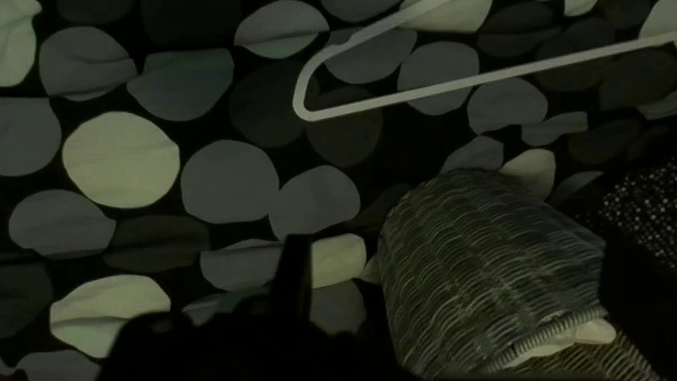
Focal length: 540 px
How far does the camera sit from the surface at [284, 190]?
A: 327 mm
B: 549 mm
B
Now determine: the surface at [152, 17] or the surface at [334, 236], which is farther from the camera?
A: the surface at [334, 236]
B: the surface at [152, 17]
A
Let me know the depth of the surface at [338, 311].
A: 180 mm
B: 1181 mm
C: 631 mm
D: 337 mm
C
Can you estimate how far the surface at [334, 236] is from the surface at [418, 27]?
A: 242 mm
B: 502 mm
A
Need to know if the surface at [640, 99] is further from the camera than the surface at [172, 56].
A: No
B: Yes
B
In this picture, how far from the camera is the surface at [418, 27]?
A: 1898 mm
B: 500 mm
C: 779 mm
D: 1216 mm
B
